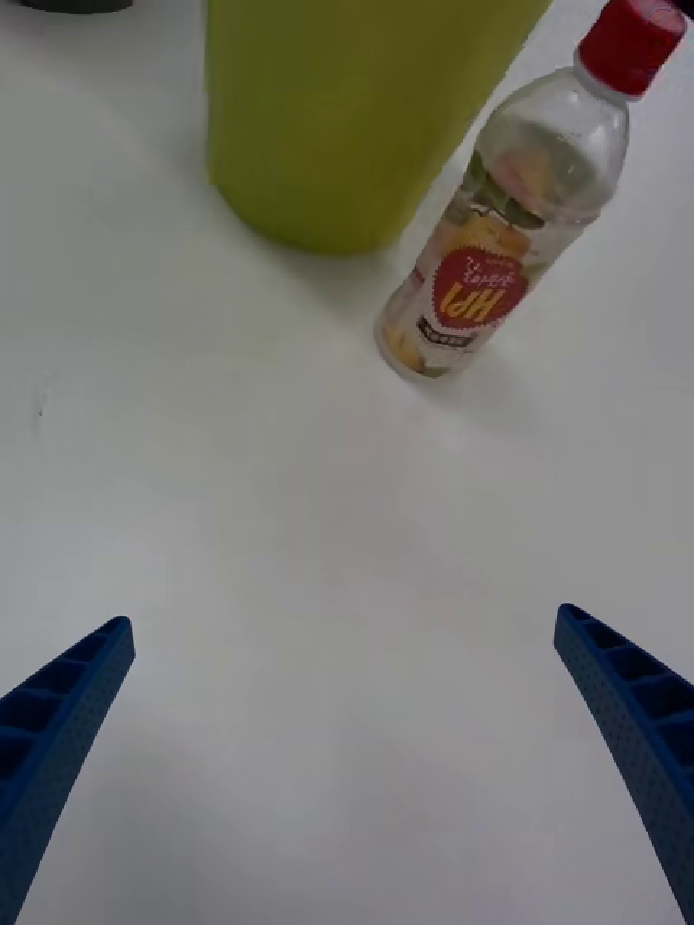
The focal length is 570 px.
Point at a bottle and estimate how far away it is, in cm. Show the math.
Position in the image: (499, 233)
Edge pixels: (472, 152), (595, 219)
Apparent size = sqrt((595 - 472)**2 + (219 - 152)**2) = 140 px
Real size ~ 6.4 cm
Distance = focal length * real size / apparent size = 570 * 6.4 / 140 = 26.1 cm
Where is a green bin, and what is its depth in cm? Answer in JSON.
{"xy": [341, 125], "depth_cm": 30.0}
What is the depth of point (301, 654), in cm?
27.2
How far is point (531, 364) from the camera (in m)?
0.401
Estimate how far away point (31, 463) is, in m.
0.270
